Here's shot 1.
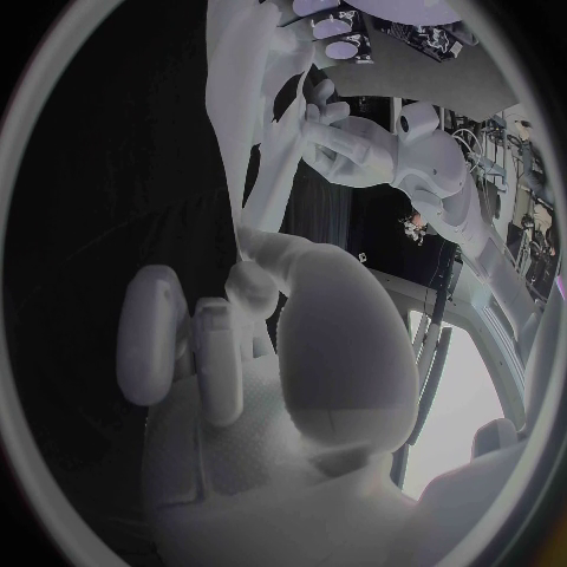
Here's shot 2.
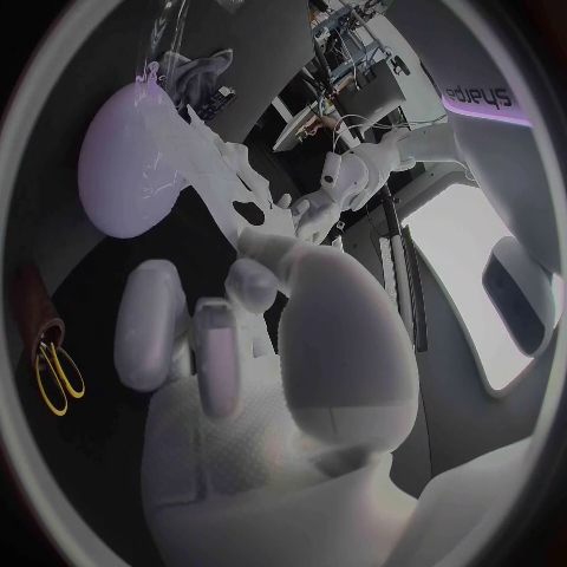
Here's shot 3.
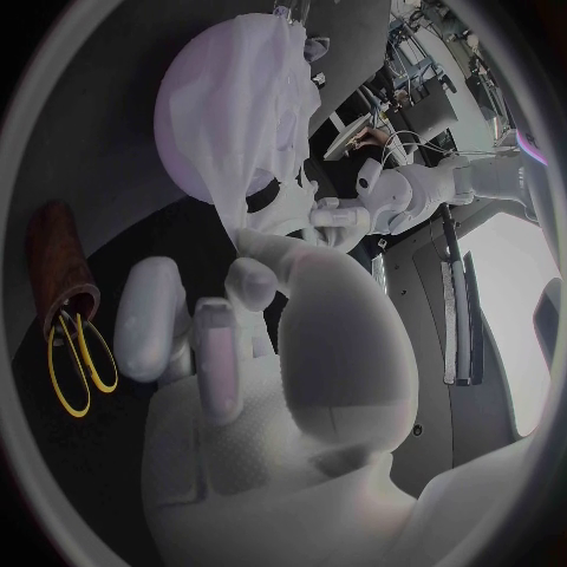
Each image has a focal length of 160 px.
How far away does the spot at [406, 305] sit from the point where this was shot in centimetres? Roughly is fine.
168 centimeters
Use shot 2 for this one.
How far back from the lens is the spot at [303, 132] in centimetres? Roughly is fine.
151 centimeters
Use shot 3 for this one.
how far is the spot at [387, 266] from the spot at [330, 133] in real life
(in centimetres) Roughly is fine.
199 centimeters
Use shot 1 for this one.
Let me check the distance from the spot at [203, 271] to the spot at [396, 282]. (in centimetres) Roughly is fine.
302 centimeters
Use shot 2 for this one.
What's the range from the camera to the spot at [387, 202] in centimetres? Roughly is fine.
57 centimeters
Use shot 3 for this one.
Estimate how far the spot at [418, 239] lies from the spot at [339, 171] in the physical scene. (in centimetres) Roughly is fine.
166 centimeters
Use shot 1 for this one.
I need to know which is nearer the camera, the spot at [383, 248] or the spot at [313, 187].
The spot at [313, 187]
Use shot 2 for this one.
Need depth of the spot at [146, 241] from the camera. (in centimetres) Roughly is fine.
59 centimeters
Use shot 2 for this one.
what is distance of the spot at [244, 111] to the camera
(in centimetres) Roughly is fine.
43 centimeters
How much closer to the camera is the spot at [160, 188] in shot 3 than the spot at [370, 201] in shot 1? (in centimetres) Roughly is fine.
204 centimeters
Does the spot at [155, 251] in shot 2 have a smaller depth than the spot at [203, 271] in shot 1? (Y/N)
N
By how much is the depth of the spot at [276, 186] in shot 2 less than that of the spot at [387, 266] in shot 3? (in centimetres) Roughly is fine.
48 centimeters
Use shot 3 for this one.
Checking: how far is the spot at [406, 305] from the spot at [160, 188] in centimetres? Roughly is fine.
240 centimeters
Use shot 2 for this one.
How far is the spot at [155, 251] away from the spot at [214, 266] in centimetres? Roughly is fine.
33 centimeters
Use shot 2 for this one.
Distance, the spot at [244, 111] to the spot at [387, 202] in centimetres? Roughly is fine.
64 centimeters
